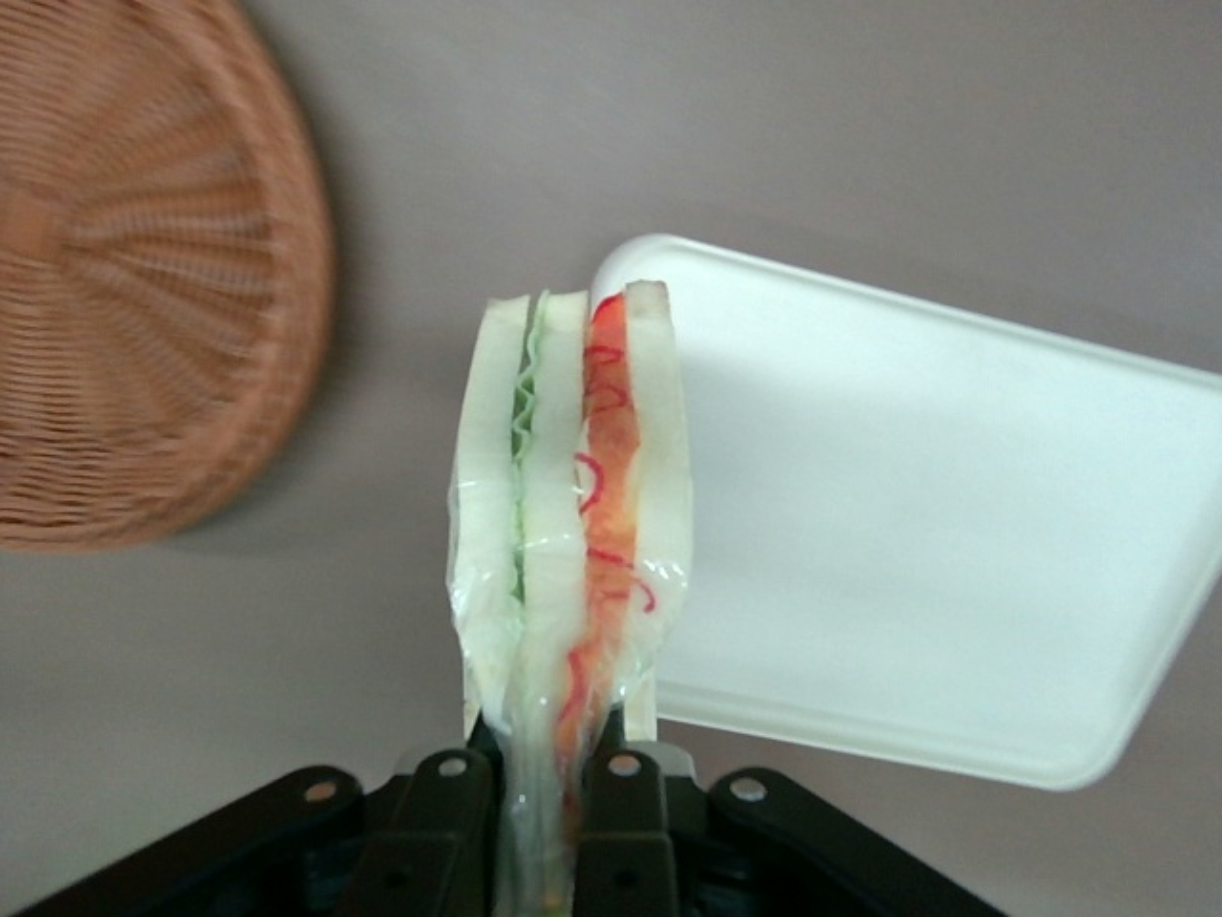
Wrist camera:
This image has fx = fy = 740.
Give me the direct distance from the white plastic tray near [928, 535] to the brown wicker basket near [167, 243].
Roughly 42 centimeters
